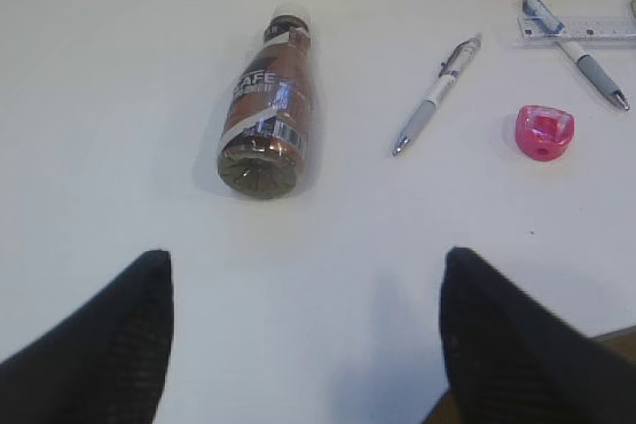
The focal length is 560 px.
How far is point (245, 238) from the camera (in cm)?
37.5
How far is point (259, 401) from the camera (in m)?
0.314
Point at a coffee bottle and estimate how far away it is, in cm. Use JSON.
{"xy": [261, 162], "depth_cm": 35.8}
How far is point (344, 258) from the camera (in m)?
0.364
